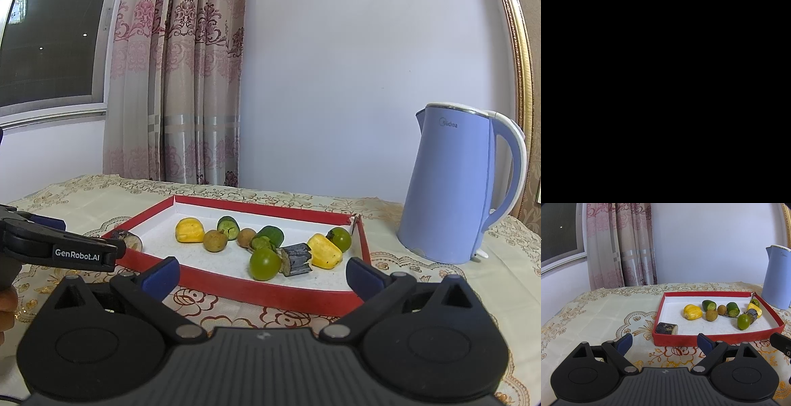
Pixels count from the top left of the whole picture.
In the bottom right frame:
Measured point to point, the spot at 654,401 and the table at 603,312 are 0.370 meters apart.
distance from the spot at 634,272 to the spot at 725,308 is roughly 0.698 meters
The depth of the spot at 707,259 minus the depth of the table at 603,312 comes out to 0.593 meters.
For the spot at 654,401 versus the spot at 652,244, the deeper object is the spot at 652,244.
